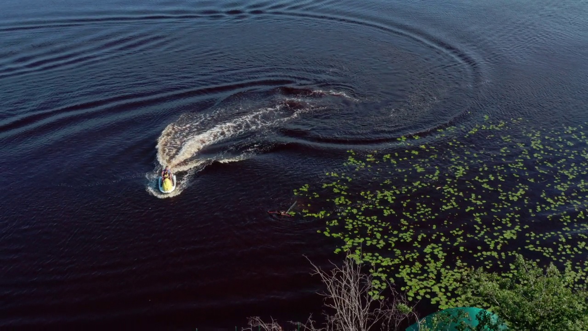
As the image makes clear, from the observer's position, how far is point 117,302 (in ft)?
87.1

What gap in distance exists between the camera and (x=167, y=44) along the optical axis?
5978cm

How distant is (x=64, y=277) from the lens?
28453mm

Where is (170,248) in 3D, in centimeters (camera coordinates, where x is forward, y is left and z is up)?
(3023, 872, -583)

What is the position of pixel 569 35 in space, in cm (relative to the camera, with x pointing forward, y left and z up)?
(5753, -3704, 1746)

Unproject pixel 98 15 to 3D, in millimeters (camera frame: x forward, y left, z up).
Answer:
(67188, 30706, 23561)

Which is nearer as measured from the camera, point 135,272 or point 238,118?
point 135,272

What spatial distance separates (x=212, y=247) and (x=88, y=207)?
11.4m

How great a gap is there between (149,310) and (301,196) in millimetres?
13868

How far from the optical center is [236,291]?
88.6 ft

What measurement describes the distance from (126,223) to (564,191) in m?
33.5

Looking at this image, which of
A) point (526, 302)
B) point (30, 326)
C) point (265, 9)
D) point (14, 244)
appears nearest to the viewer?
point (526, 302)

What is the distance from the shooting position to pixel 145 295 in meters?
26.9

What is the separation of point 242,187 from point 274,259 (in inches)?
328

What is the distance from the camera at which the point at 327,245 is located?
29.6m

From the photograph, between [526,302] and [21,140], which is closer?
[526,302]

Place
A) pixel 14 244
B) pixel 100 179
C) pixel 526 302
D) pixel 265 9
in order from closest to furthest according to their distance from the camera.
pixel 526 302 → pixel 14 244 → pixel 100 179 → pixel 265 9

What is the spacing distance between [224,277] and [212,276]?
786 mm

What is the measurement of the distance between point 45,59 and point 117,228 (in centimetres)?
3434

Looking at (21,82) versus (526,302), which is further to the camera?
(21,82)

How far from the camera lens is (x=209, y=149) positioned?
39.8 metres

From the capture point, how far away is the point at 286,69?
52.4m

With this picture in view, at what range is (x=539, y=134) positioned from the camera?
39.4 meters
